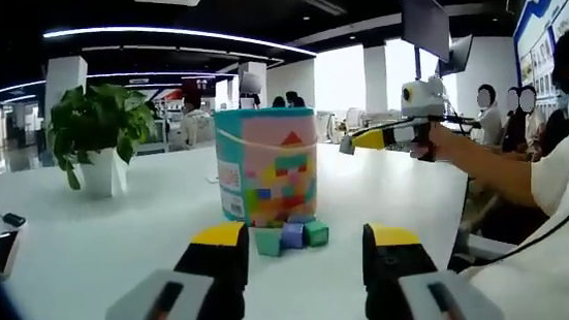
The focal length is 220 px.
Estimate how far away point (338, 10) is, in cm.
379.2
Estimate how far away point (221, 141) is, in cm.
35.0
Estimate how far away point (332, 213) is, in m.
0.398
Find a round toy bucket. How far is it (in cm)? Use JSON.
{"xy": [266, 146], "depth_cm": 32.8}
